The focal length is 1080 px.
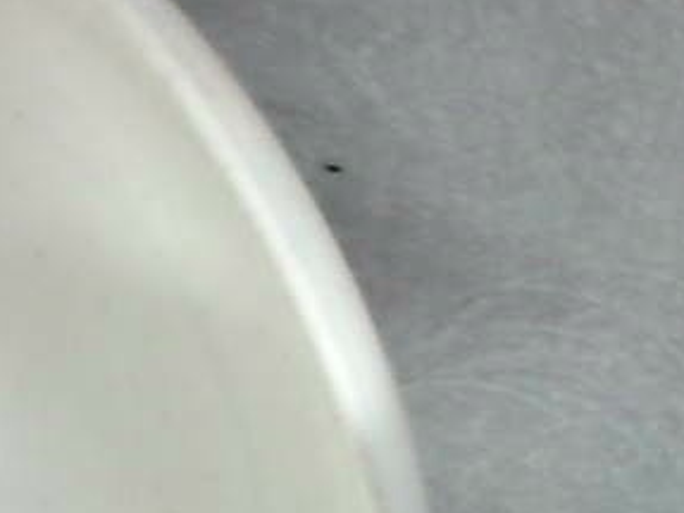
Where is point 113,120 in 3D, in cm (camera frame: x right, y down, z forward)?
(-2.8, -1.7, 14.1)

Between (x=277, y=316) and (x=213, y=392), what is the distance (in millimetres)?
18

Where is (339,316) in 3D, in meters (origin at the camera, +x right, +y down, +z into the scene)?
(0.000, 0.006, 0.104)

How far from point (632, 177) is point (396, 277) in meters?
0.074

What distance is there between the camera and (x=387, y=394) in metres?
0.105

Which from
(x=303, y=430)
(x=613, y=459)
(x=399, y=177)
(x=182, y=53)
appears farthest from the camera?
(x=399, y=177)

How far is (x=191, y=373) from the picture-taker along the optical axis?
0.482 ft

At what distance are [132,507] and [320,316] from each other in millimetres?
70

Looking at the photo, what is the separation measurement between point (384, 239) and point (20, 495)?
0.556 feet

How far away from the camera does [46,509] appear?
169 mm

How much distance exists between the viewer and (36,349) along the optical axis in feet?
0.534

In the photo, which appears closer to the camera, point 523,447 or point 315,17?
point 523,447

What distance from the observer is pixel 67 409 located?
0.162 m

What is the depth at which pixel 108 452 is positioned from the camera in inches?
6.28

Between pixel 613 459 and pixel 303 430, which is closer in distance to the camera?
pixel 303 430

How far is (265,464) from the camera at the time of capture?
0.469 ft

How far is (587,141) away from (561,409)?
77 mm

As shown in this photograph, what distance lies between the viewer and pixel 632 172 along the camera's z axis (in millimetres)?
307

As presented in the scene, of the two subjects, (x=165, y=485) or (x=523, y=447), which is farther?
(x=523, y=447)

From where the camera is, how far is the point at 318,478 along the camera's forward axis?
0.138m

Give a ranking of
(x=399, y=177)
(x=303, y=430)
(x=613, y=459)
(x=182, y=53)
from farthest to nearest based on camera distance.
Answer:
(x=399, y=177), (x=613, y=459), (x=303, y=430), (x=182, y=53)

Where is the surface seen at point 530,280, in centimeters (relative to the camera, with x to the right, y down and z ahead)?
(5.4, 0.7, 31.1)
